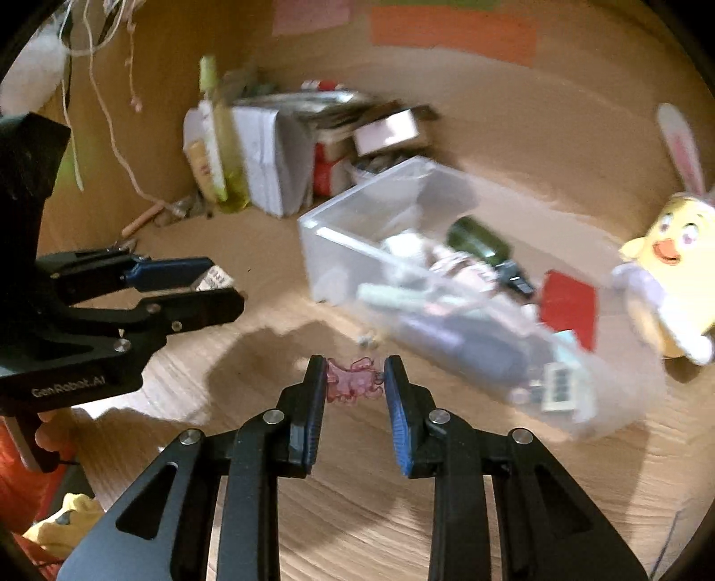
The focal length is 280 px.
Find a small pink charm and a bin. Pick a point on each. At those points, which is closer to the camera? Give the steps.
Small pink charm: at (353, 379), depth ≈ 12.1 cm
Bin: at (339, 267), depth ≈ 18.1 cm
Compare the depths: 12.1 < 18.1
Closer to the camera: small pink charm
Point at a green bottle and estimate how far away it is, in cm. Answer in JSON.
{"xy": [480, 241], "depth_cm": 21.5}
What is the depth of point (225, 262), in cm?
26.7
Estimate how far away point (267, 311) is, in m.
0.220
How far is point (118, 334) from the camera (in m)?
0.077
